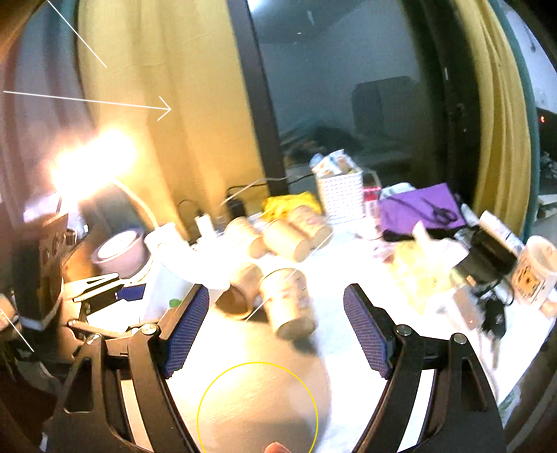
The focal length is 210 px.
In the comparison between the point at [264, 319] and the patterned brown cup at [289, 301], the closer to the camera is the patterned brown cup at [289, 301].
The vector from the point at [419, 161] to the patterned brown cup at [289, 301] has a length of 90.9 centimeters.
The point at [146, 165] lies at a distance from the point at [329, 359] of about 52.0 centimeters.
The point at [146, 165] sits 42.0 centimeters from the camera.
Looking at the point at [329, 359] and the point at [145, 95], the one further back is the point at [145, 95].
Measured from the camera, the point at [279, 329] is 23.9 centimeters away.
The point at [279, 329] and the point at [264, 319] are 6.6 centimeters apart.
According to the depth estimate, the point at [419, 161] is 78.1 centimeters from the camera.
